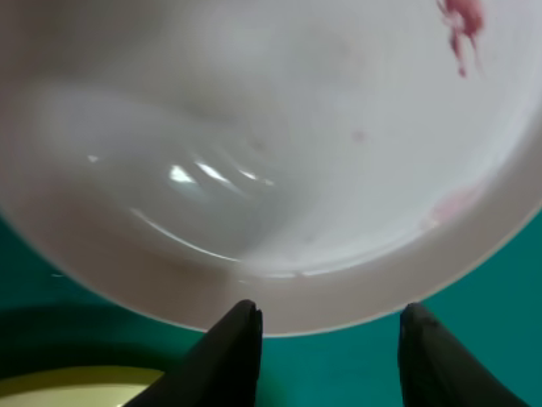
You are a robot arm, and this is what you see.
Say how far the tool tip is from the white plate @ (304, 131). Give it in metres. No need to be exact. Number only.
0.06
